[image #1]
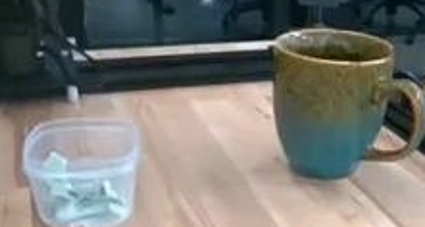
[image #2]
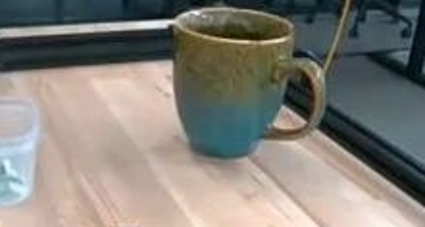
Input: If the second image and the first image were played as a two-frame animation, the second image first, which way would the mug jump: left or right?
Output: right
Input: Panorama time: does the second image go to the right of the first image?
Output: yes
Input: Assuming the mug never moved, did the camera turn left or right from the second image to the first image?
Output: left
